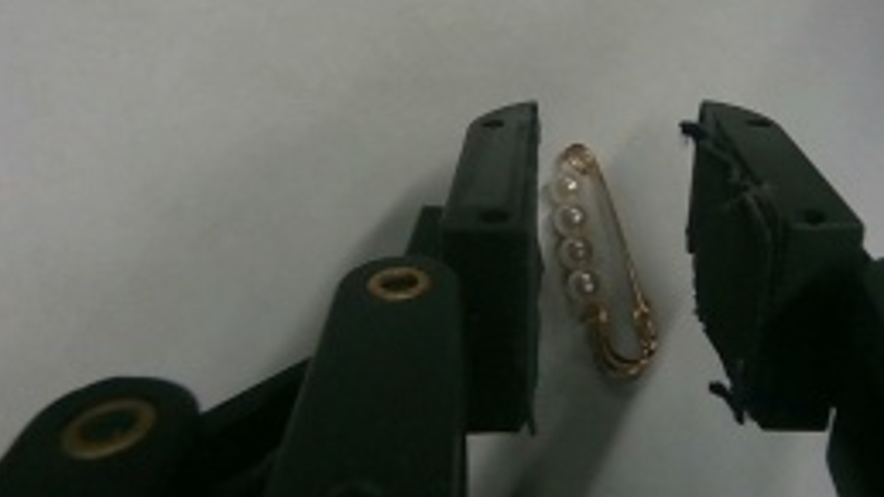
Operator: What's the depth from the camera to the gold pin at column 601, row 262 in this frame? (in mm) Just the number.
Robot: 120
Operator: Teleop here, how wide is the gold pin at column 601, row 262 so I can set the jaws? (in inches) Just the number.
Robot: 0.5
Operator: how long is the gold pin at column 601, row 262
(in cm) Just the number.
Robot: 3.7
